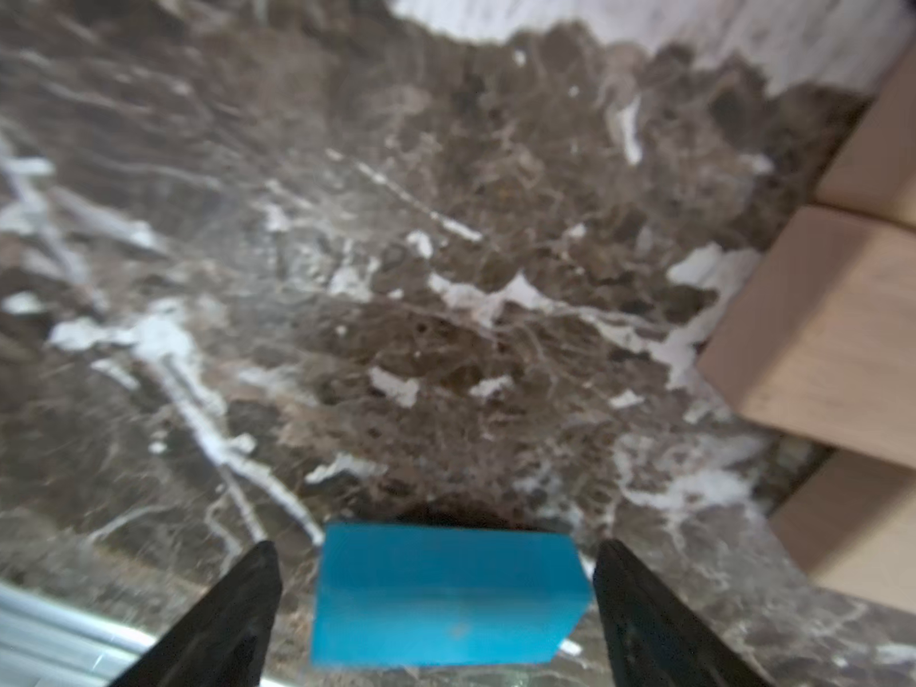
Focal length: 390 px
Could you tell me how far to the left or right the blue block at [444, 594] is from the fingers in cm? Looks like 0.1 cm right.
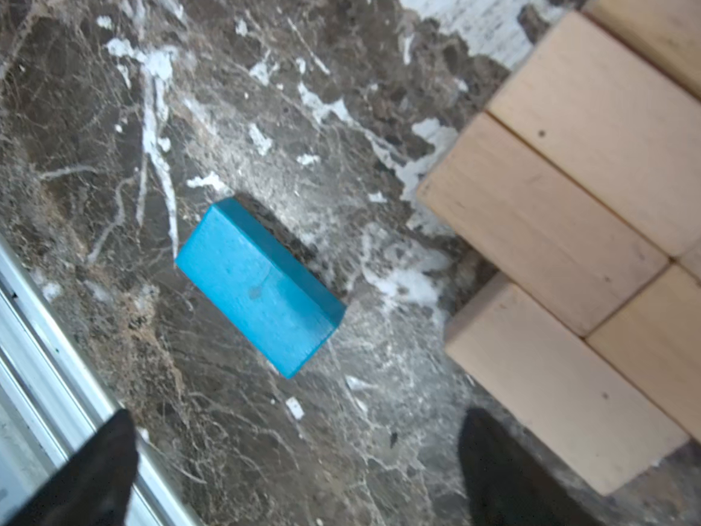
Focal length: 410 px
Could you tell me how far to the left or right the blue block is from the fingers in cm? Looks like 1.4 cm left.
